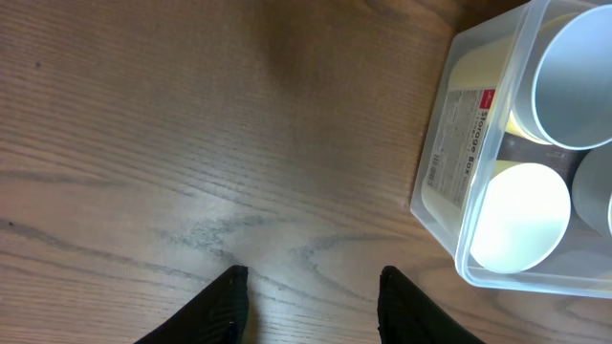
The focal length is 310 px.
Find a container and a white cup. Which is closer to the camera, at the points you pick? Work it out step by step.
Container: at (572, 272), depth ~ 25.7 cm
White cup: at (523, 220), depth ~ 20.5 cm
Comparison: 20.5 < 25.7
Closer to the camera: white cup
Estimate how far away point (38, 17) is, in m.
0.213
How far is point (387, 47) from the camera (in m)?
0.253
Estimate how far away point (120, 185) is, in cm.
24.9
